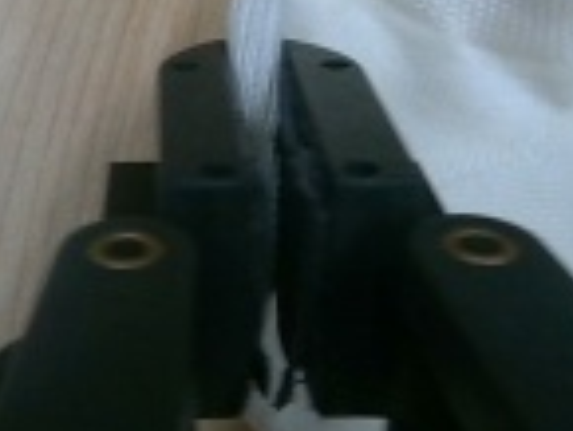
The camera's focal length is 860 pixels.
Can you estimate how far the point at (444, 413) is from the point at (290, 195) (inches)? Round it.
1 inch
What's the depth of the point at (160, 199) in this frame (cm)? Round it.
8 centimetres
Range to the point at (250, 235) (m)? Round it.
0.08 metres
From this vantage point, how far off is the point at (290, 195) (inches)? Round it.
4 inches
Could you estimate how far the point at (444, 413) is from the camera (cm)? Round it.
7 centimetres
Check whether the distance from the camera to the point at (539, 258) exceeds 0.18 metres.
no
